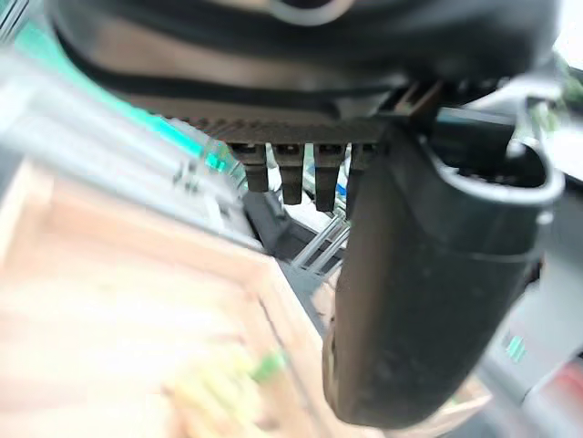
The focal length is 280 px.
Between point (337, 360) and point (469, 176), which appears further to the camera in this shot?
point (337, 360)

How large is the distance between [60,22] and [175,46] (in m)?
0.017

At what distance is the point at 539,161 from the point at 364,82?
42 mm

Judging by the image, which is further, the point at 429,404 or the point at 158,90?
the point at 429,404

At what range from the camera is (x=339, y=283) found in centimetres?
8.5

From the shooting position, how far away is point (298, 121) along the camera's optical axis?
2.42 inches

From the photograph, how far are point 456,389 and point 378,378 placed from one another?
2.2 cm

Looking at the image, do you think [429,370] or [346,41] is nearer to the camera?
[346,41]

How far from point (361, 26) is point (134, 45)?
38 mm

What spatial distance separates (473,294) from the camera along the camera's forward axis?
6.0 cm

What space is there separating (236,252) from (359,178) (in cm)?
32.0

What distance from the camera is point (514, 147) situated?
2.46 inches

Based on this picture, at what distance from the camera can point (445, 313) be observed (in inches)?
2.53

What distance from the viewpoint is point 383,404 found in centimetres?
8.0

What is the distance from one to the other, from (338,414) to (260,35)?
0.107 meters

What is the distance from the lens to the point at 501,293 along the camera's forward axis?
2.36 inches

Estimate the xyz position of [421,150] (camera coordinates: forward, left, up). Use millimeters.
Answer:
(53, -22, 15)

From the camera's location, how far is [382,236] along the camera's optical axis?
0.215ft

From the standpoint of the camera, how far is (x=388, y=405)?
0.264ft

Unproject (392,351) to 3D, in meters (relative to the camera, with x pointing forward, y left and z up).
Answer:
(0.074, -0.023, -0.033)

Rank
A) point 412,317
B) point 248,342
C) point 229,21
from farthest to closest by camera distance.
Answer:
1. point 248,342
2. point 412,317
3. point 229,21

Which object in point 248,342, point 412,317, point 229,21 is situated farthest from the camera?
point 248,342

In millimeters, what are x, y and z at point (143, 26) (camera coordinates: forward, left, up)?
(44, 26, 32)
